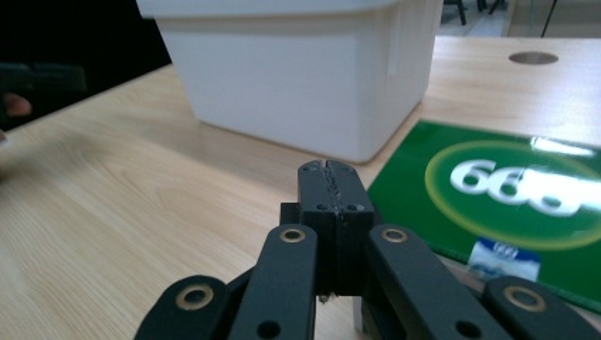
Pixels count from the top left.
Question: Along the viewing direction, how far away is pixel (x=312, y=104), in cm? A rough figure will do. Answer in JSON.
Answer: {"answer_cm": 23}

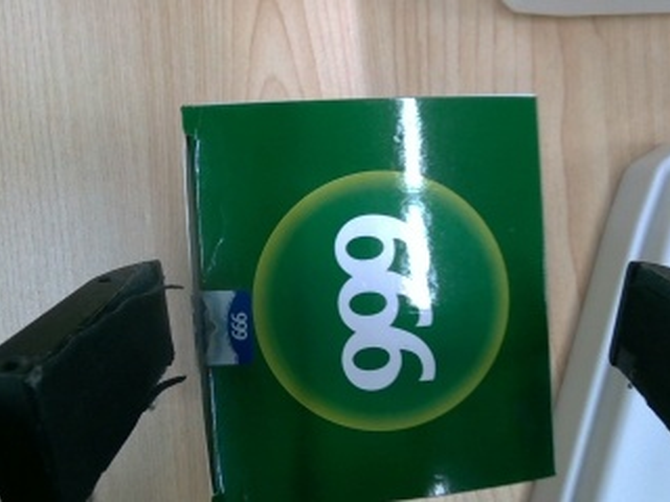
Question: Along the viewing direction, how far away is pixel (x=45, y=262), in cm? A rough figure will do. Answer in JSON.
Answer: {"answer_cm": 16}

